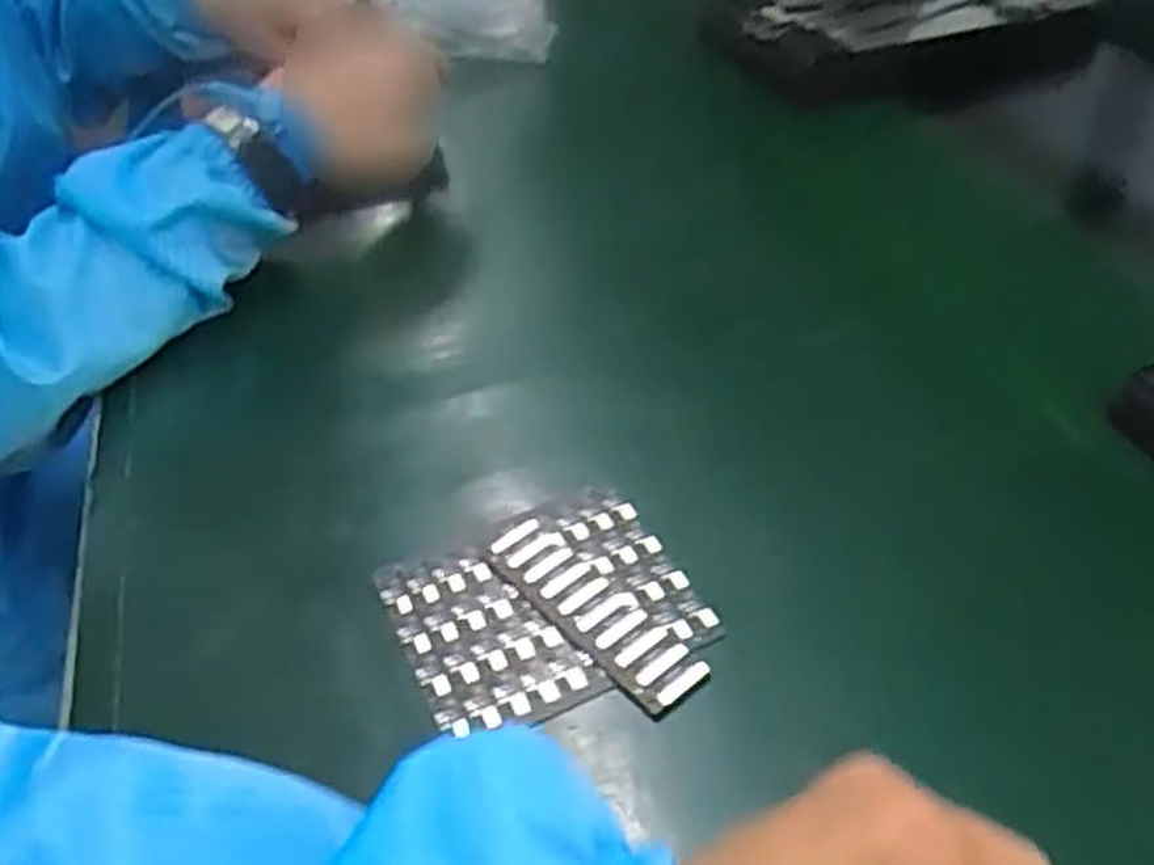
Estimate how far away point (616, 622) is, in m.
0.359
